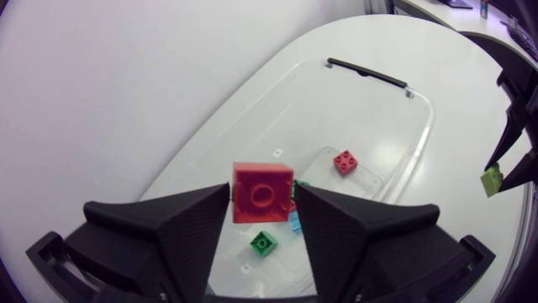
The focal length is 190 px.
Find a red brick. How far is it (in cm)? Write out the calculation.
Position in the image: (262, 191)
Edge pixels: (231, 192), (290, 192)
Size in pixels = 290 - 231 = 59 px
True size ≈ 3.2 cm
Depth = focal length × true size / size in pixels = 190 × 3.2 / 59 = 10.3 cm
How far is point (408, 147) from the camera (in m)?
0.276
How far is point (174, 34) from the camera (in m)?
0.389
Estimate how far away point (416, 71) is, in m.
0.357
